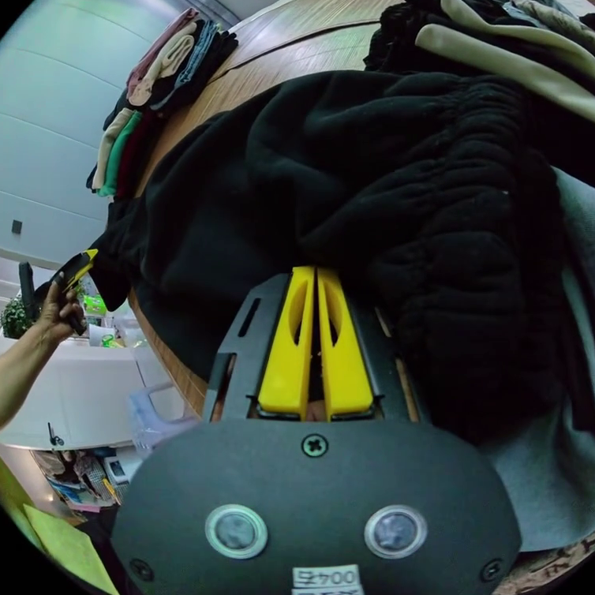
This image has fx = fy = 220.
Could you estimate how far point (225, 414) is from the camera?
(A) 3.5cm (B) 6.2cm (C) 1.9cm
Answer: (B) 6.2cm
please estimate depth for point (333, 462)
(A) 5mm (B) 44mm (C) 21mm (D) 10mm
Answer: (B) 44mm
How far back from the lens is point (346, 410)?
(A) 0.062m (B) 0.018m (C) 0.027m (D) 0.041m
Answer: (A) 0.062m
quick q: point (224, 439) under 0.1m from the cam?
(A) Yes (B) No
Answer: (A) Yes
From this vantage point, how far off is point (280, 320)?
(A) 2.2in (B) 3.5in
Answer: (B) 3.5in
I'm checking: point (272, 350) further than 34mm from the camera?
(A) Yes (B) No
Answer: (A) Yes
